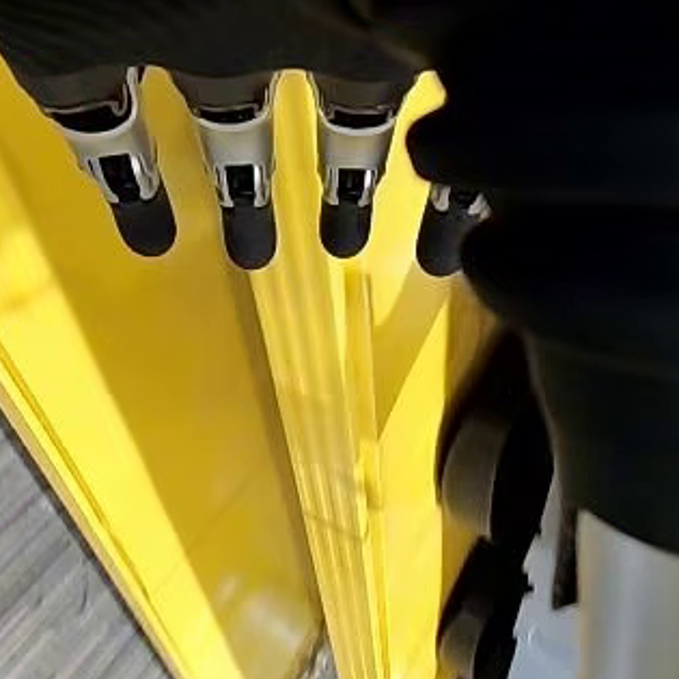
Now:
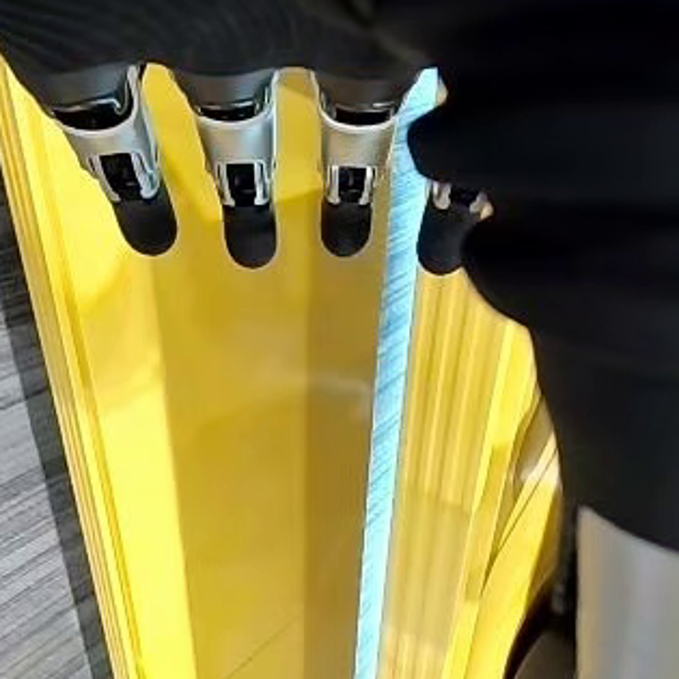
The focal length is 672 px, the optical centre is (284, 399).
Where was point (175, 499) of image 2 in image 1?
[96, 365]
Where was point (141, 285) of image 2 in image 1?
out of view
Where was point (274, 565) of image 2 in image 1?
[228, 410]
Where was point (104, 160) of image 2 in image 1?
on the gripper
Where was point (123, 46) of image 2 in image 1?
on the gripper
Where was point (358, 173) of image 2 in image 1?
on the gripper
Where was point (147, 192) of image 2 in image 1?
on the gripper
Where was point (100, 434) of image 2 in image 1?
out of view
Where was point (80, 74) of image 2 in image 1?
on the gripper
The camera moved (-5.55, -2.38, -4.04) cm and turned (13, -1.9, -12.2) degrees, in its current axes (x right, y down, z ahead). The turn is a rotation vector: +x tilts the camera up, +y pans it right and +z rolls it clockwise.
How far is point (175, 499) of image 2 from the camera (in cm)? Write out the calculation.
Same point in image 1: (96, 365)
Lens distortion: small
Corrected for the turn = (96, 365) rotated by (-13, 1.9, 12.2) degrees = (114, 480)
Parallax in x = 114 − 175 = -61 px
Pixels from centre = 114 − 284 = -170 px
Depth = (focal length × move right − pixels from centre × move ahead) / parallax = (672 × (-5.55) − (-170) × (-4.04)) / (-61) = (-3729.6 − 686.8) / (-61) = -4416.4 / (-61) = 72.4 cm
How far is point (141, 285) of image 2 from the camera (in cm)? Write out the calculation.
Same point in image 1: out of view, so can't triangulate
Estimated depth ≈ 59.6 cm
